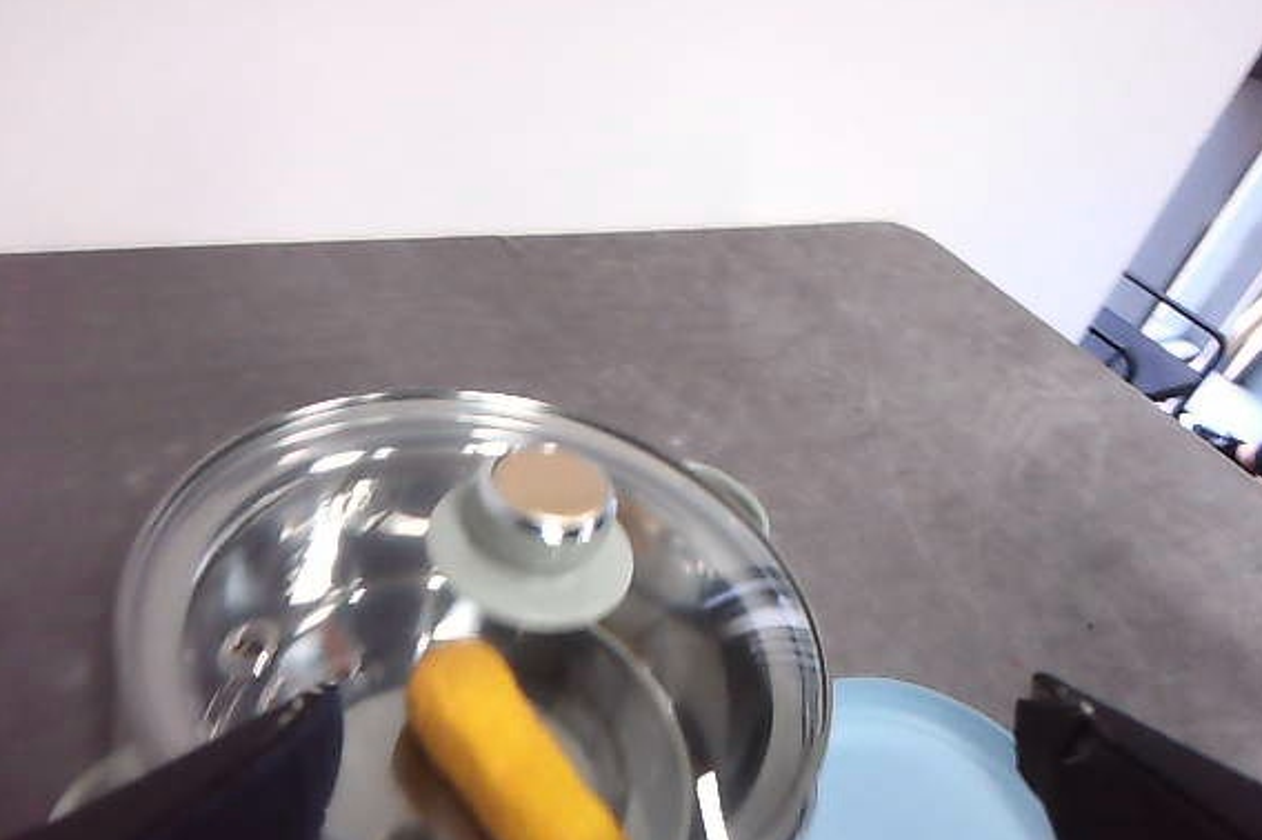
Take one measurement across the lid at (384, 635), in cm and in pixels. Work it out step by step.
Physical span ≈ 24.1 cm
Opposite edges: (141, 537), (802, 805)
Apparent span = √((802 - 141)² + (805 - 537)²) = 713 px
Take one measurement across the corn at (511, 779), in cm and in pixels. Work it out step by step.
Physical span ≈ 4.0 cm
Opposite edges: (471, 808), (558, 747)
Apparent span = √((558 - 471)² + (808 - 747)²) = 106 px
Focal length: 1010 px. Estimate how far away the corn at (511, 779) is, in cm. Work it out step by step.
Depth = focal length · physical span / apparent span = 1010 · 4.0 / 106 = 38.1 cm
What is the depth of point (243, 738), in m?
0.09
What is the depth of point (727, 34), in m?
0.86
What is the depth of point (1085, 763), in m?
0.10
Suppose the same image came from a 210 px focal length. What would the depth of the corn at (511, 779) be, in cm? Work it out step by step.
Depth = focal length · physical span / apparent span = 210 · 4.0 / 106 = 7.9 cm
